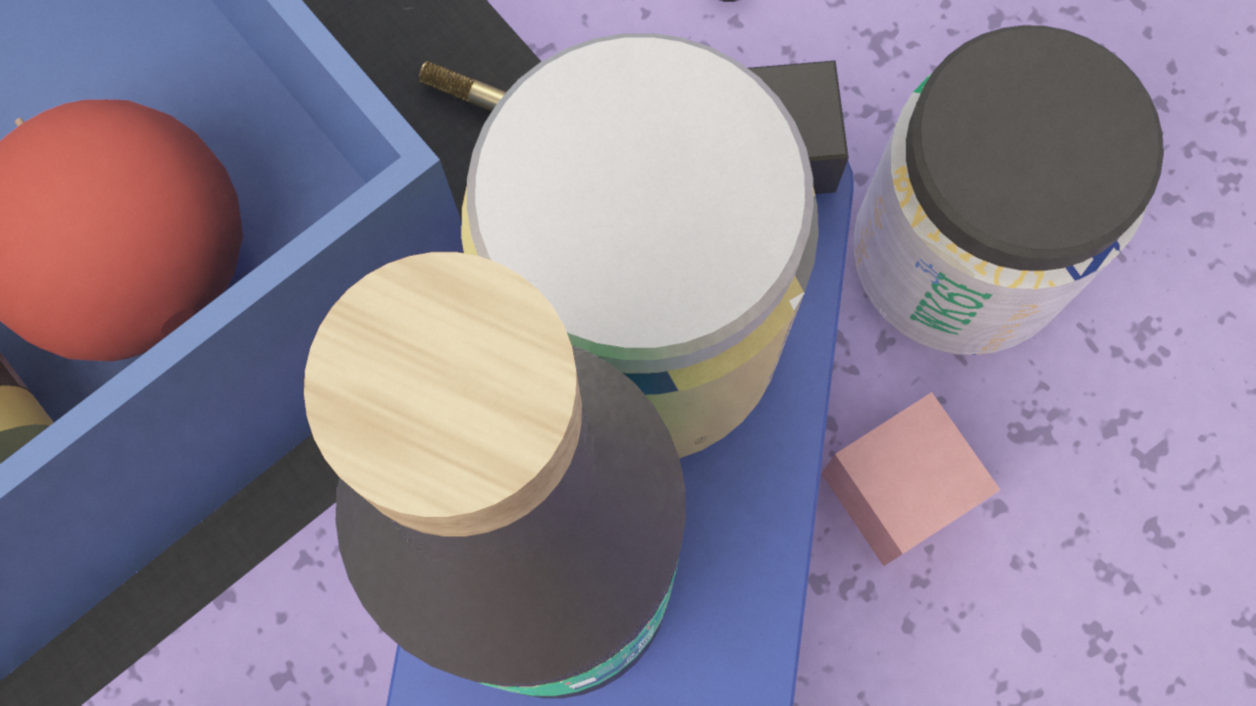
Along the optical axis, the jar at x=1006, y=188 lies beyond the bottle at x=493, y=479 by 23.0 cm.
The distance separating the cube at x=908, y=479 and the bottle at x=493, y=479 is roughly 29.4 cm.
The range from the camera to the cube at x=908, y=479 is 43.8 cm.
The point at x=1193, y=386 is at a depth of 48.0 cm.
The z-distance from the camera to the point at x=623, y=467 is 22.6 cm.
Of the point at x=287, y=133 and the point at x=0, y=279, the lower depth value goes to the point at x=0, y=279.
